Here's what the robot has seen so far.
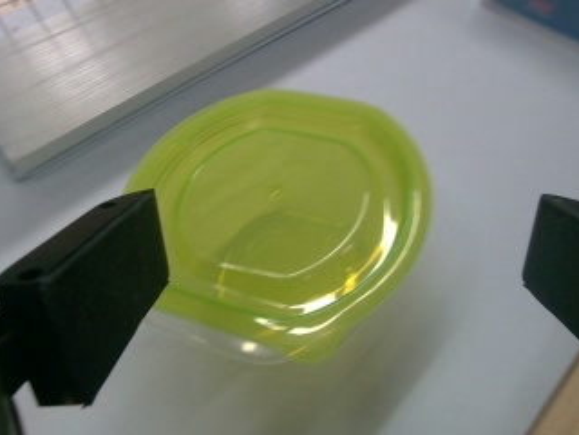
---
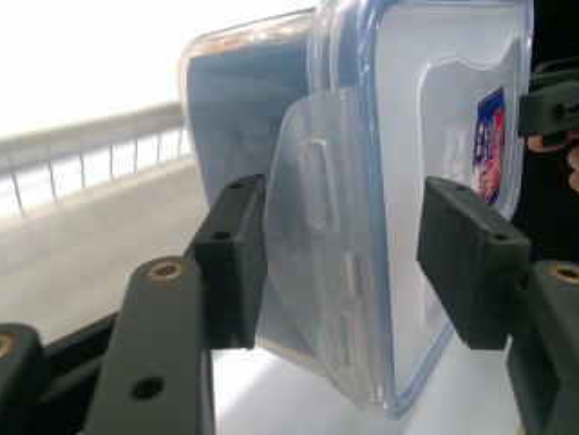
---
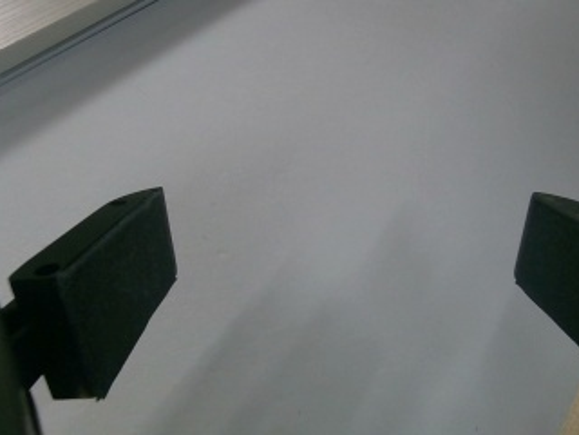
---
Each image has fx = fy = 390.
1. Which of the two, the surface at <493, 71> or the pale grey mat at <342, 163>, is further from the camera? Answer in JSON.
{"estimate": "surface at <493, 71>"}
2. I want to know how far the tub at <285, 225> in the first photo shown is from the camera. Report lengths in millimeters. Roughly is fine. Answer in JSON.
{"estimate_mm": 185}
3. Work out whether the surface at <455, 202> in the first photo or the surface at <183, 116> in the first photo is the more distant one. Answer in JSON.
{"estimate": "surface at <183, 116> in the first photo"}
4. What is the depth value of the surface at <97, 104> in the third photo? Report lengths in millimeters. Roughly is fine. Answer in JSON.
{"estimate_mm": 192}
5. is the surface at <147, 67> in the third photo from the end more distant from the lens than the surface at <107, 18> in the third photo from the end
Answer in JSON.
{"estimate": false}
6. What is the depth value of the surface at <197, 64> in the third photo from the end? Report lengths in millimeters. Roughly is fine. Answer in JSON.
{"estimate_mm": 268}
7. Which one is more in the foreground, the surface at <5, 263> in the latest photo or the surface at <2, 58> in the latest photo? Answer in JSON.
{"estimate": "surface at <5, 263> in the latest photo"}
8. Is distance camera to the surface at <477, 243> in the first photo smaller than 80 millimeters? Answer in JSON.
{"estimate": false}
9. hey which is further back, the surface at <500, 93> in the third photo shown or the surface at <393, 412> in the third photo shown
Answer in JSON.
{"estimate": "surface at <500, 93> in the third photo shown"}
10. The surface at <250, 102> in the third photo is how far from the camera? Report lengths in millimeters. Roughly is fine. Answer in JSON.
{"estimate_mm": 190}
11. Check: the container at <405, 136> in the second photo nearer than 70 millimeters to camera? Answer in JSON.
{"estimate": false}
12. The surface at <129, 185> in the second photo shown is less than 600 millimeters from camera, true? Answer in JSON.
{"estimate": true}
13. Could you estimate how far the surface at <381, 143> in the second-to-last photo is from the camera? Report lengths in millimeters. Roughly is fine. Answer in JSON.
{"estimate_mm": 113}
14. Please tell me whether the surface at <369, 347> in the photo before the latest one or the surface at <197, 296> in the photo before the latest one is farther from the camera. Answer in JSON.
{"estimate": "surface at <369, 347> in the photo before the latest one"}
